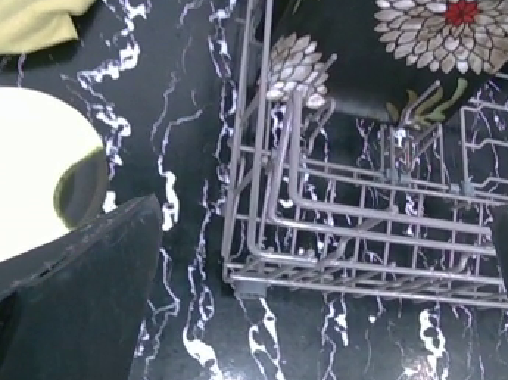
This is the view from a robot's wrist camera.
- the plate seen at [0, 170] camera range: 45.6 cm
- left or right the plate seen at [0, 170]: left
